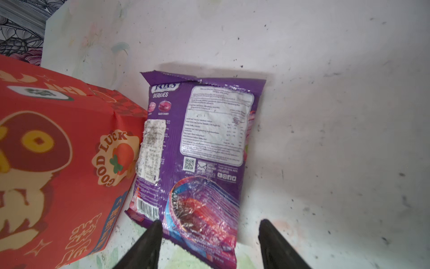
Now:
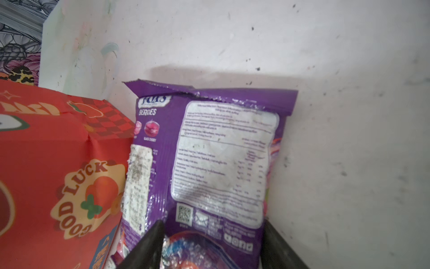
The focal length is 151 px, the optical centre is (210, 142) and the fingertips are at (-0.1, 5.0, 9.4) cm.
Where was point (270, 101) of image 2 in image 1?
[249, 86]
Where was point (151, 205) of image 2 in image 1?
[164, 159]
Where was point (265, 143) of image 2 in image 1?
[245, 113]
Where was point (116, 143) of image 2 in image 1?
[133, 120]
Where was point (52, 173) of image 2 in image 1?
[91, 133]
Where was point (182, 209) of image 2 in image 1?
[188, 161]
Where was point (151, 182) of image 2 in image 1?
[164, 143]
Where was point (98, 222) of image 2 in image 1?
[119, 179]
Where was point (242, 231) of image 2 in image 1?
[229, 169]
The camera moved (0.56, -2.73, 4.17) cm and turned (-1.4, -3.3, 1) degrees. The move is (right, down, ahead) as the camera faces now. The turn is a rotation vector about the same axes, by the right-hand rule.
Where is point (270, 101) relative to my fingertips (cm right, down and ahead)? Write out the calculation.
Match in image 1: (249, 86)
Lens distortion: small, but non-square pixels can throw off triangulation
Depth by eye ≈ 8.3 cm
Right of the camera = (x − centre x) × depth / focal length = (270 − 210) × 8.3 / 151 = 3.3 cm
Down from the camera = (y − centre y) × depth / focal length = (101 − 142) × 8.3 / 151 = -2.3 cm
From the fingertips = (right, down, depth) − fingertips = (3.3, -2.3, 8.3) − (-0.1, 5.0, 9.4) = (3.4, -7.3, -1.1) cm
Between the fingers? no
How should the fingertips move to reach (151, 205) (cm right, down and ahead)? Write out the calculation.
Match in image 1: (164, 159)
Lens distortion: small
Corrected for the turn = (164, 159) rotated by (1.4, 3.3, -1) degrees = (174, 156)
Parallax in y = 156 − 205 = -49 px
Pixels from centre = 156 − 142 = 14 px
Depth = (focal length × move down − pixels from centre × move ahead) / parallax = (151 × (-2.73) − 14 × 4.17) / (-49) = (-412.23 − 58.38) / (-49) = -470.61 / (-49) = 9.6 cm
Right of the camera ≈ -3.8 cm
Down from the camera ≈ 3.7 cm
From the fingertips = (right, down, depth) − fingertips = (-3.8, 3.7, 9.6) − (-0.1, 5.0, 9.4) = (-3.7, -1.3, 0.2) cm
Between the fingers? maybe
